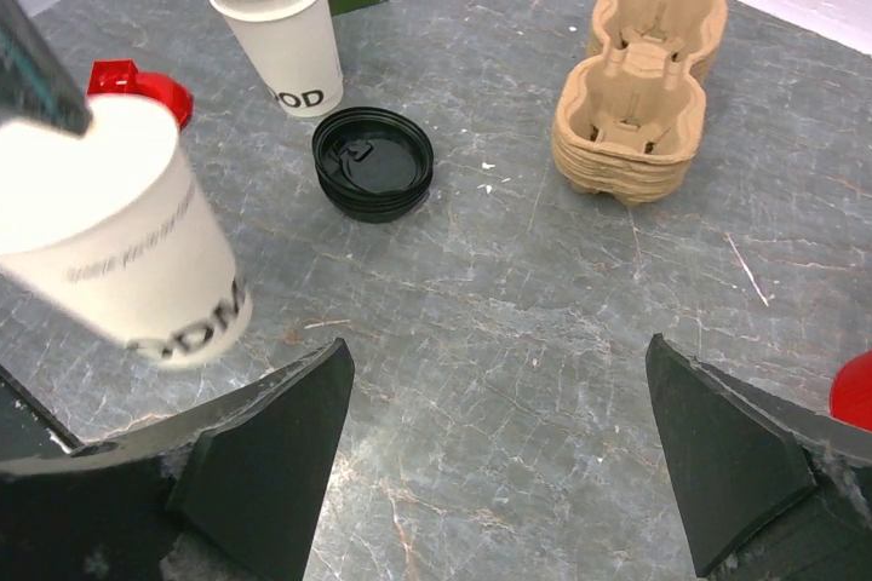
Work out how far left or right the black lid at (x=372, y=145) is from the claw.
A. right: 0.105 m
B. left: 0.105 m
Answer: B. left: 0.105 m
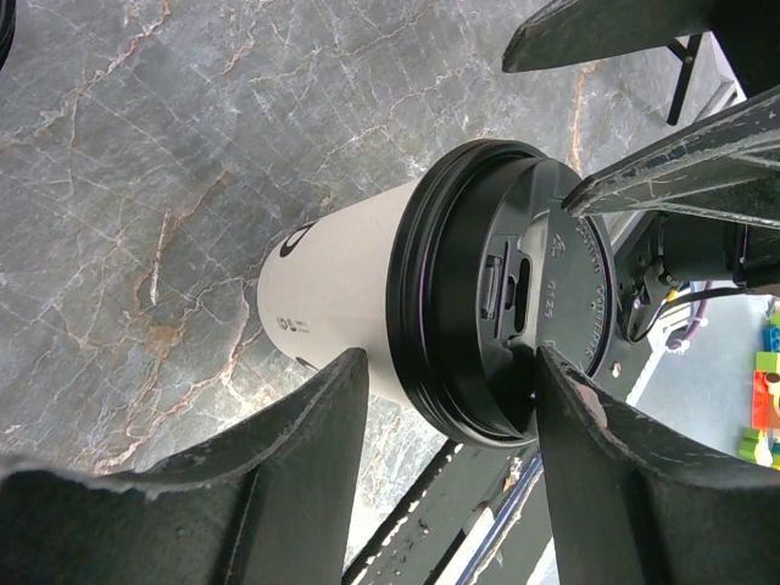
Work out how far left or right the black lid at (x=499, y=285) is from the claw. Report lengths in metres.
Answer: right: 0.012 m
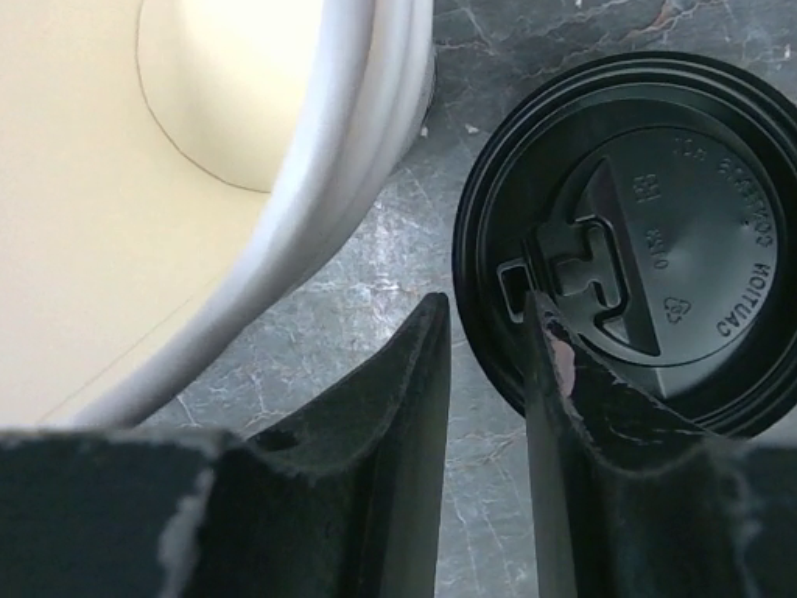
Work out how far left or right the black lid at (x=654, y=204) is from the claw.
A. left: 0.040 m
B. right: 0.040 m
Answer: B. right: 0.040 m
